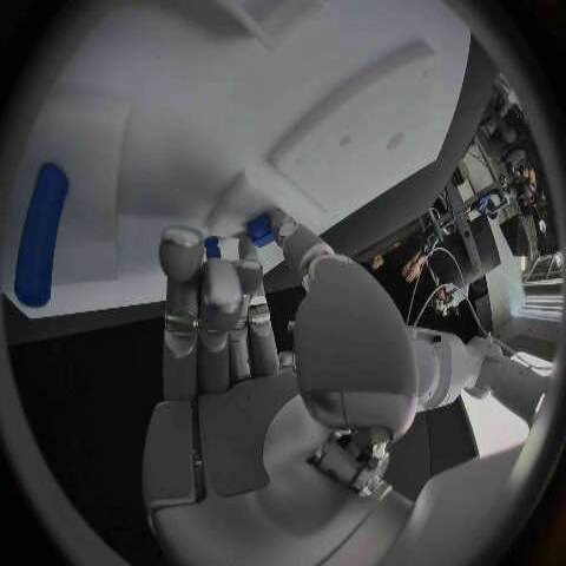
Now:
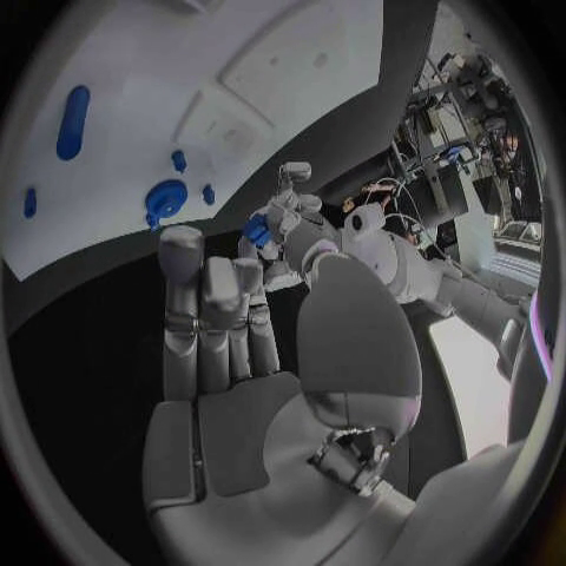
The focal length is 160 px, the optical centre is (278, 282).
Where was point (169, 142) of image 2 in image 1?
[200, 226]
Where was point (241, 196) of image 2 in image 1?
[276, 269]
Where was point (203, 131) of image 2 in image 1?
[243, 219]
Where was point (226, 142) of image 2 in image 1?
hidden
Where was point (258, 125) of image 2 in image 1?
[308, 211]
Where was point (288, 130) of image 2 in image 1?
[337, 213]
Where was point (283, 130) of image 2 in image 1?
[333, 213]
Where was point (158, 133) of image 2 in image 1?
[186, 216]
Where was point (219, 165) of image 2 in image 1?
[258, 248]
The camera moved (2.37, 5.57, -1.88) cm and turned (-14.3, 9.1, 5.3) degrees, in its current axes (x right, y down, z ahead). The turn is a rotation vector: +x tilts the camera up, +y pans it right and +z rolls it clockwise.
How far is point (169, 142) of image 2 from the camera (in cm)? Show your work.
In image 1: (200, 226)
Lens distortion: too large to triangulate
Depth by eye: about 11.3 cm
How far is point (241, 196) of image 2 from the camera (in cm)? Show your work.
In image 1: (276, 269)
Lens distortion: too large to triangulate
Depth by eye: about 34.6 cm
